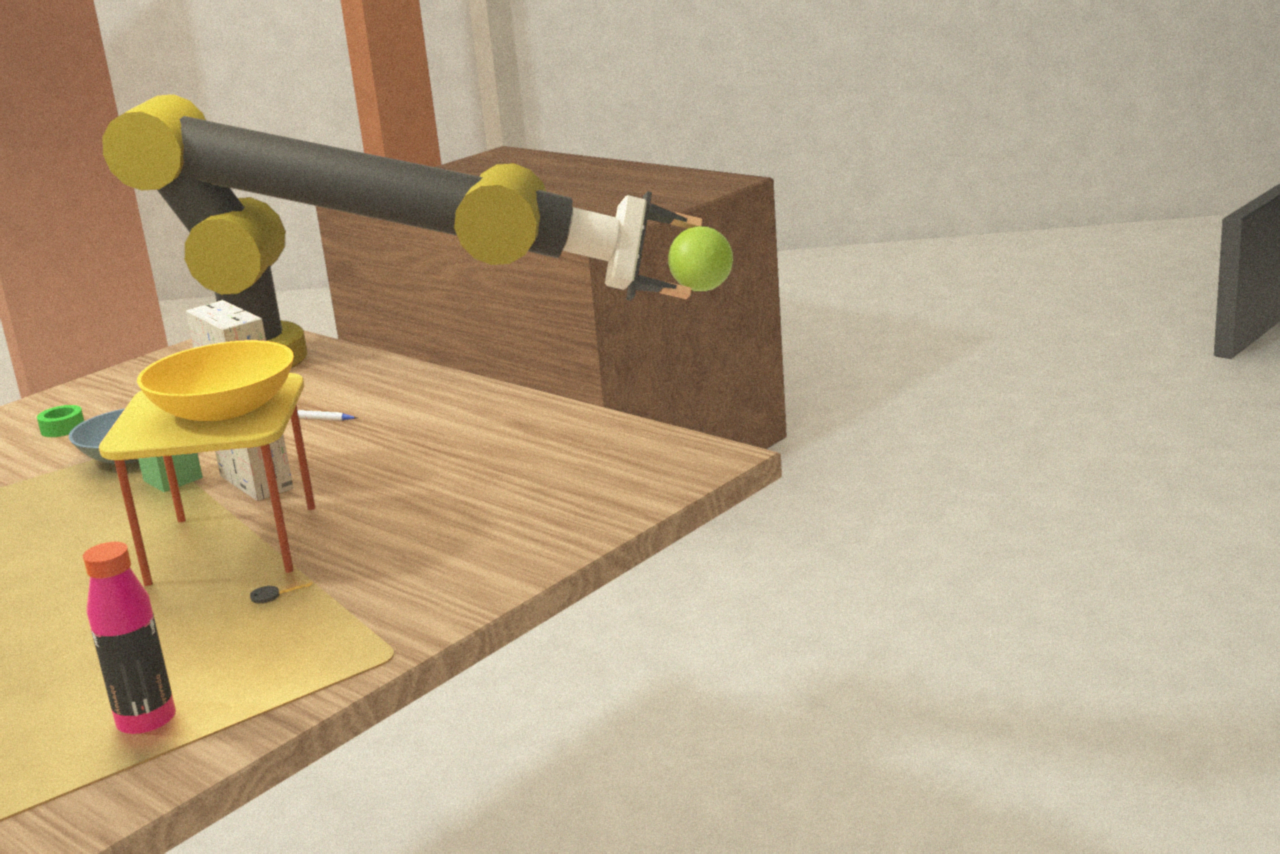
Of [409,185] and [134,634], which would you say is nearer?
[134,634]

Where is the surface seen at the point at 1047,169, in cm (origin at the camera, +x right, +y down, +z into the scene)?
(122.5, -77.4, 461.6)

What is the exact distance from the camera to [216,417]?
4.183ft

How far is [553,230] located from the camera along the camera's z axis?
166.4 cm

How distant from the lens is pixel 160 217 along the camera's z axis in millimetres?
4676

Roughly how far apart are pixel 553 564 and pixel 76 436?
592mm

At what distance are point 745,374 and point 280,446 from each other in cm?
185.6

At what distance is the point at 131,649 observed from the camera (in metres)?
1.07

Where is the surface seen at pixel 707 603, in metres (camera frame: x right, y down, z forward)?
(0.120, 0.315, 2.740)

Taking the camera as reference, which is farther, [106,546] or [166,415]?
[166,415]

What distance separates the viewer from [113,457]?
4.110 ft

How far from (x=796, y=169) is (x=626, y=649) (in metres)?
2.36

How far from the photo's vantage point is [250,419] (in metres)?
1.29

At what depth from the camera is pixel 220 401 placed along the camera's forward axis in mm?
1255

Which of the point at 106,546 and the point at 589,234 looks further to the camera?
the point at 589,234

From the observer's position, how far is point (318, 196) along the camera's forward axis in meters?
1.69

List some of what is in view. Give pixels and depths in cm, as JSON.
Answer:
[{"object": "key", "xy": [275, 591], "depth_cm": 127.4}]

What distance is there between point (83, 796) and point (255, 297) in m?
0.84
